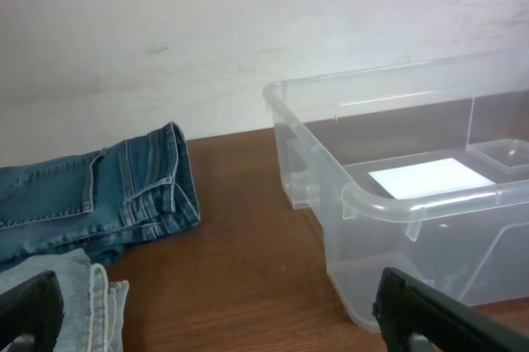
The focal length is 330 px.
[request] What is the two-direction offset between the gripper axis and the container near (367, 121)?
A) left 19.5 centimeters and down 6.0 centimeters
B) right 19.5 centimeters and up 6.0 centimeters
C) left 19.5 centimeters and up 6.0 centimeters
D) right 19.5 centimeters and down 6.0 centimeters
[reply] D)
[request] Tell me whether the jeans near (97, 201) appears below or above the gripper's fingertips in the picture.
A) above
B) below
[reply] A)
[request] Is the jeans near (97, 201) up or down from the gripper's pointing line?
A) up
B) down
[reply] B)
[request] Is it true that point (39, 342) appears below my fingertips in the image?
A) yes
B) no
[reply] A)
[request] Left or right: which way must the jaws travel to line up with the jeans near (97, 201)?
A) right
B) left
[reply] B)
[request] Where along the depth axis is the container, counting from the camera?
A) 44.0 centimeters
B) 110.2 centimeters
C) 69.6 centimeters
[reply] A)
